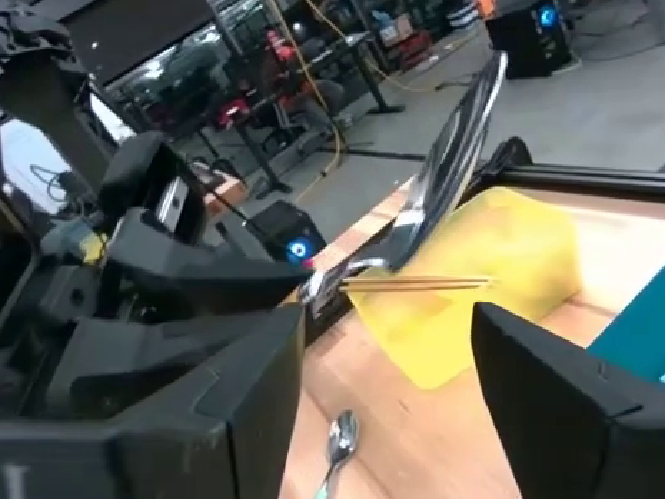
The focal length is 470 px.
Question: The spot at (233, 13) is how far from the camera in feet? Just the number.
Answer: 13.9

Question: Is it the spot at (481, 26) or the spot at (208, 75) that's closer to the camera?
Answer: spot at (208, 75)

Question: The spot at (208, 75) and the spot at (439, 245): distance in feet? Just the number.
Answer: 14.2

